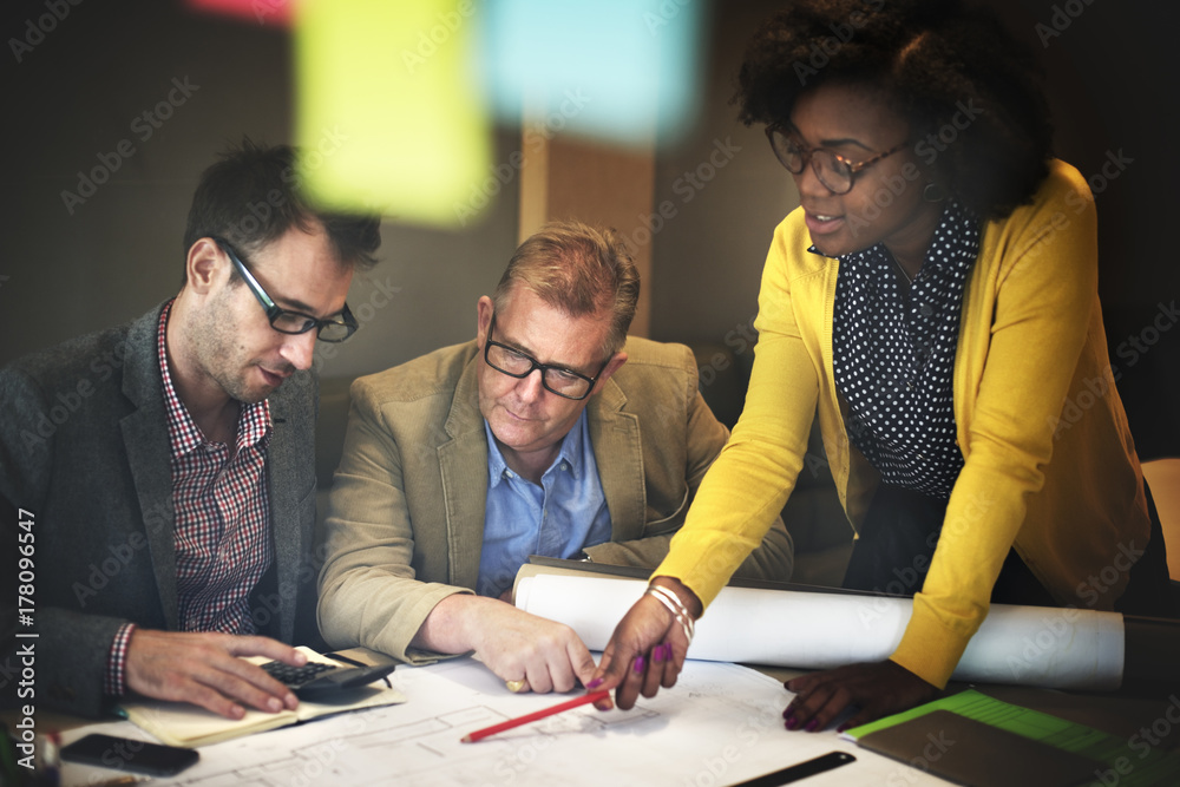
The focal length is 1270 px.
Measured end to end, the rolled blueprint is approximately 0.70 m.
Tip to tip, the round eyeglasses at (819, 159) measures about 0.14 m.
Taking the black smartphone and the black eyeglasses at (292, 317) at their real sizes, the bigger is the black eyeglasses.
The maximum extent of the open notebook is roughly 0.26 m.
